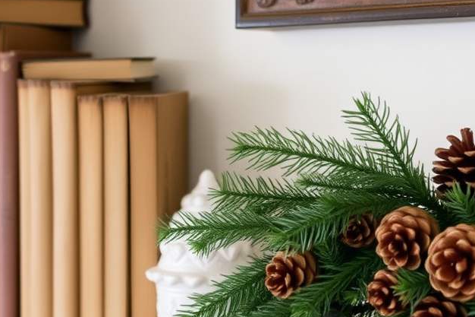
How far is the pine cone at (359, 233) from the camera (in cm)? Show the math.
Edges: (341, 235), (374, 235)
Physical size ≈ 2.0 cm
Apparent size = 374 - 341 = 33 px
Focal length ≈ 1060 px
Distance from the camera = focal length × physical size / apparent size = 1060 × 2.0 / 33 = 64.2 cm
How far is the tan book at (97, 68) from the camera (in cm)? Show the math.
Edges: (22, 69), (156, 69)
Physical size ≈ 10.8 cm
Apparent size = 156 - 22 = 134 px
Distance from the camera = focal length × physical size / apparent size = 1060 × 10.8 / 134 = 85.4 cm
